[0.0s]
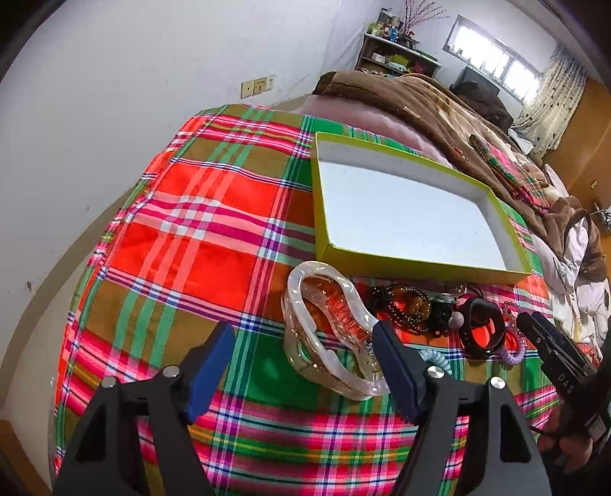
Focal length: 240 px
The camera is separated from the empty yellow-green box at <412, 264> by 15.4 cm.
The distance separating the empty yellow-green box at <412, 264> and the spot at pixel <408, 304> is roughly 3.5 cm.
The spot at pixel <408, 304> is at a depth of 16.7 cm.
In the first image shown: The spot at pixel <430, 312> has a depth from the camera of 16.2 cm.
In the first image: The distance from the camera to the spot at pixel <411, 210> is 22.8 cm.
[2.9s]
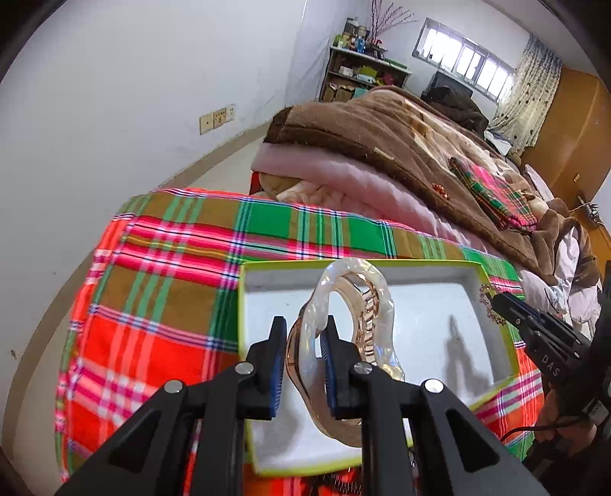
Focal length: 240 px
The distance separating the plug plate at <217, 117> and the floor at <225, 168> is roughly 27.8 cm.
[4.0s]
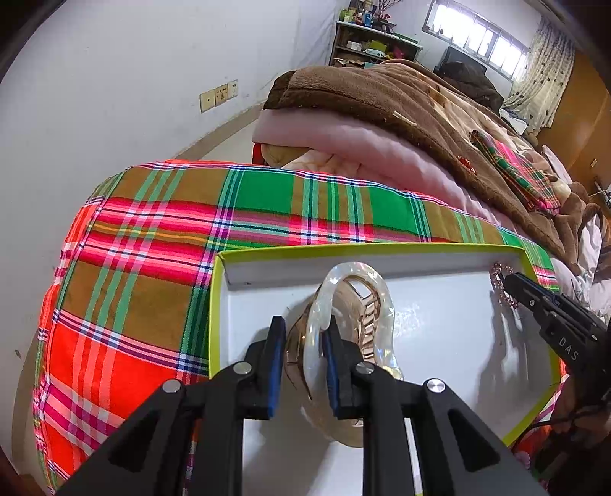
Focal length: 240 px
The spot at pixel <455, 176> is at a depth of 30.4 cm.
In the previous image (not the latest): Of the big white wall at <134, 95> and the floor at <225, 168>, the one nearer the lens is the big white wall.
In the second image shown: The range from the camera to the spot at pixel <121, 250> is 18.6 cm.
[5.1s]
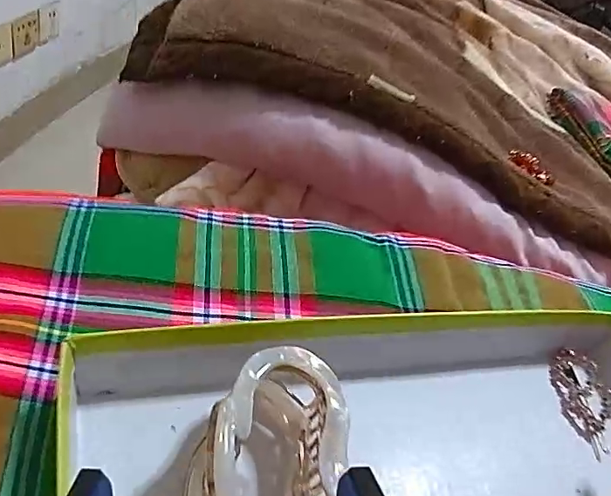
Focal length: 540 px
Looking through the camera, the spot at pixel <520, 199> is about 43.4 cm away.
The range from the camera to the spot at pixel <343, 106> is 40.9 cm.
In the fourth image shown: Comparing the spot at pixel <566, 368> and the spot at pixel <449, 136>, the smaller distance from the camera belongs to the spot at pixel <566, 368>.
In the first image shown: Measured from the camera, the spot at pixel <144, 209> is 16.5 cm away.
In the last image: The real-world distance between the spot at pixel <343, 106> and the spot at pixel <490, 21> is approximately 52.3 cm.
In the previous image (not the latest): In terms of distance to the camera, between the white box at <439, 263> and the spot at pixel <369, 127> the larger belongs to the spot at pixel <369, 127>.
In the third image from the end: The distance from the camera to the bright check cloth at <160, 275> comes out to 18.3 cm.
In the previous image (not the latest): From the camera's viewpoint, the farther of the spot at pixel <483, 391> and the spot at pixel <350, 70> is the spot at pixel <350, 70>.
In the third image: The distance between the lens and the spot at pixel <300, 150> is 34.5 cm.
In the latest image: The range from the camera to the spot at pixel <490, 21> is 77.4 cm.
